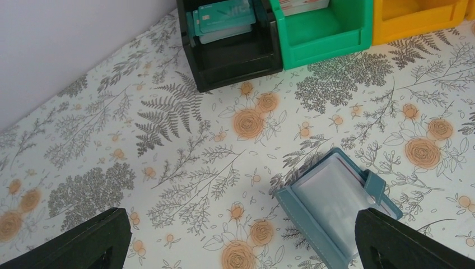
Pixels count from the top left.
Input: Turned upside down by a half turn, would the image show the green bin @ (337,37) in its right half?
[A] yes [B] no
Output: [B] no
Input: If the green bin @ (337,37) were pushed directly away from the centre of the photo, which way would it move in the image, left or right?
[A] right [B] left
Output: [A] right
